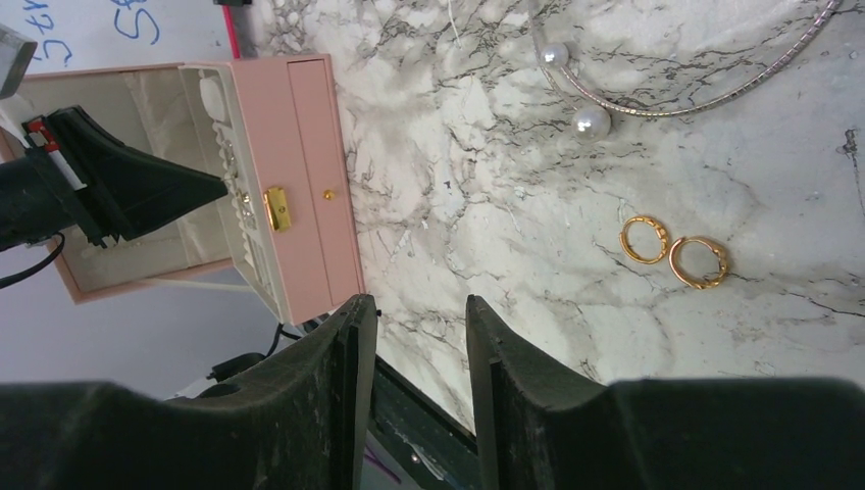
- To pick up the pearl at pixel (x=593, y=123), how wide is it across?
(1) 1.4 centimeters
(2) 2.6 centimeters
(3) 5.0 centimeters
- (1)
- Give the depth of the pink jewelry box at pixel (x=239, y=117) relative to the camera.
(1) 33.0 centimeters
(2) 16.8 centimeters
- (1)
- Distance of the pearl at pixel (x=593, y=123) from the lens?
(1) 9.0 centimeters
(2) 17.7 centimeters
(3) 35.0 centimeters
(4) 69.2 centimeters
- (2)
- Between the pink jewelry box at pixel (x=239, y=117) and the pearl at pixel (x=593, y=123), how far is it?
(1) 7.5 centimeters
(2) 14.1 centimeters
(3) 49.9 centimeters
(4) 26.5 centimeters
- (4)
